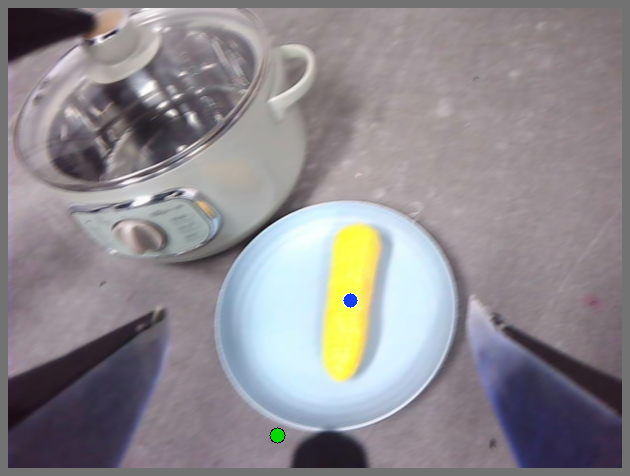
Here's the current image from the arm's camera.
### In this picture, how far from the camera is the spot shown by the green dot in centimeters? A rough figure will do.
33

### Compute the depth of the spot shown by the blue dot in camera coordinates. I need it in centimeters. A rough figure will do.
34

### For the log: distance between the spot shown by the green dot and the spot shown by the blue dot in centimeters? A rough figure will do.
12

